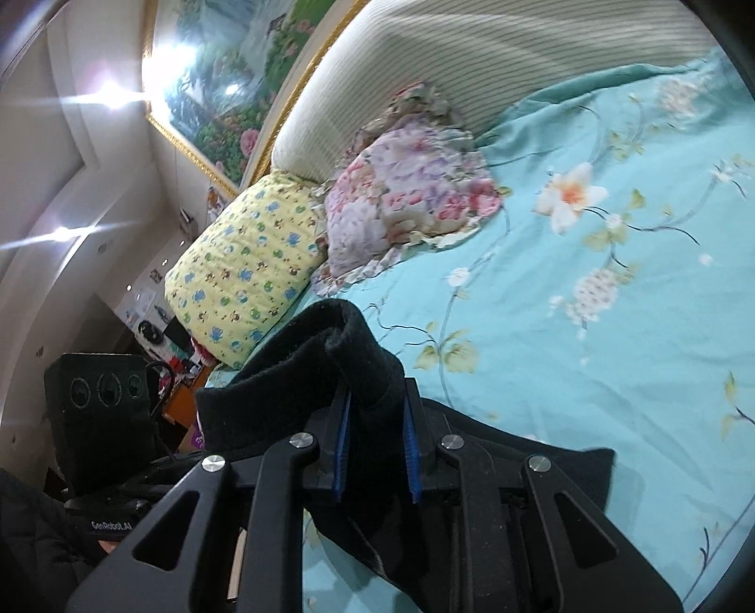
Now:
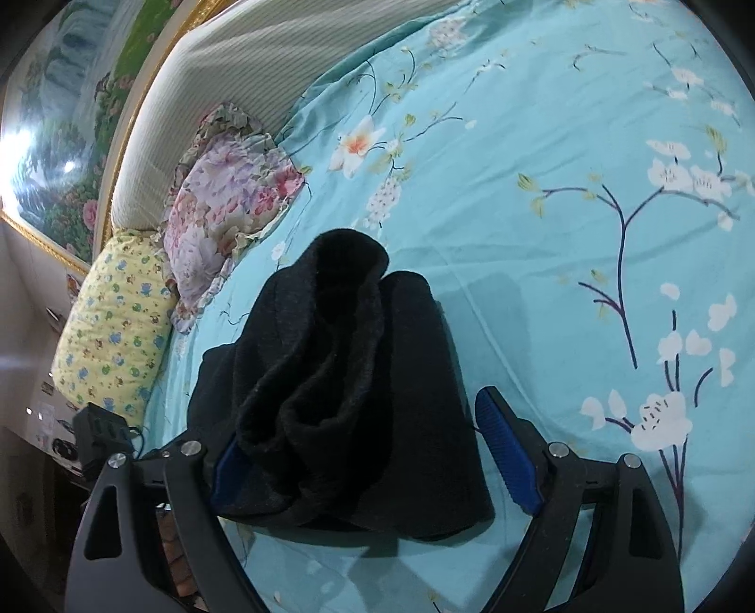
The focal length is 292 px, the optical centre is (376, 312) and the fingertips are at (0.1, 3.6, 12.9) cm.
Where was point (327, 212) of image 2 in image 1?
[527, 266]
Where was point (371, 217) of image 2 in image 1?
[576, 307]
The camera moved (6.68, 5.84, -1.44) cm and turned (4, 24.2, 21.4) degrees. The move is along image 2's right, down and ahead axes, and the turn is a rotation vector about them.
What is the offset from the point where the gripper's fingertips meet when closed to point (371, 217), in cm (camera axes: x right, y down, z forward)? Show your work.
Same point in image 1: (576, 307)
Lens distortion: too large to triangulate
Depth ≈ 26.2 cm
Right of the camera ≈ -0.5 cm
Down from the camera ≈ -8.9 cm
Offset = (right, down, depth) − fingertips = (-0.5, -8.9, 26.2) − (0.1, 3.6, 12.9) = (-0.6, -12.5, 13.3) cm
Is that point where the fingertips would close? no
